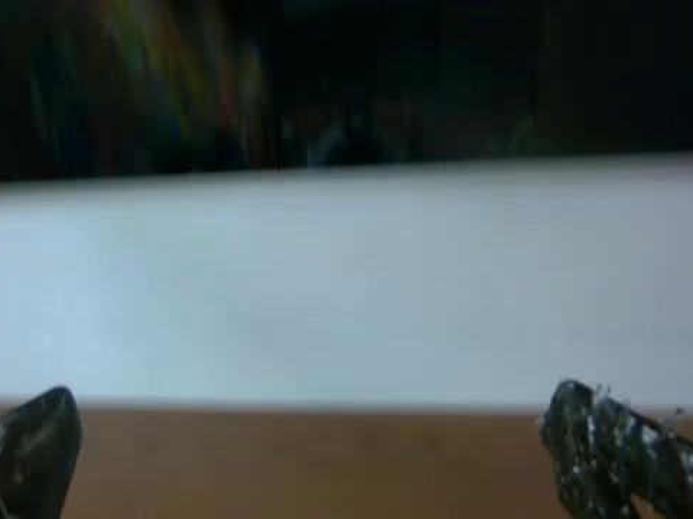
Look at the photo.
Query: is the camera less than 100 cm away from the point at (559,329)
A) No
B) Yes
Result: B)
Query: Estimate how far the point at (559,329) lies from the point at (228,101) in the physical scene.
A) 95.4 cm
B) 60.9 cm
Result: B)
Query: I want to know how far the point at (591,421) is from the camera.
A) 8.5 cm
B) 14.0 cm
Result: A)
